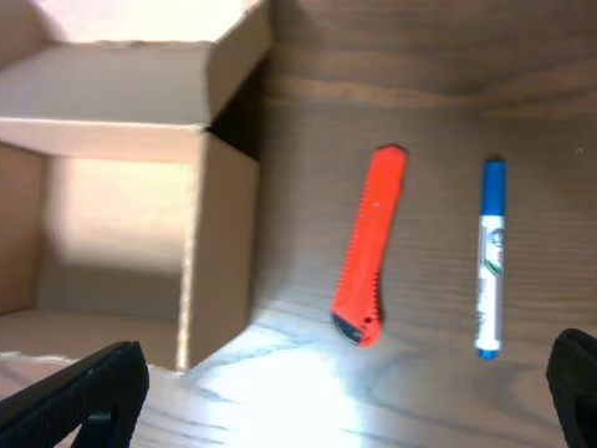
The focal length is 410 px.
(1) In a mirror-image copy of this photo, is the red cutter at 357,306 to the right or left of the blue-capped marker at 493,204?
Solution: Right
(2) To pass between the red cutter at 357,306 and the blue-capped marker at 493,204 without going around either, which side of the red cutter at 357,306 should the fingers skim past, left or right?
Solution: Right
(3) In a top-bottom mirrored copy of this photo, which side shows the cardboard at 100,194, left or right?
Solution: Left
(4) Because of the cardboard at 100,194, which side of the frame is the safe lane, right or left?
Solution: Right
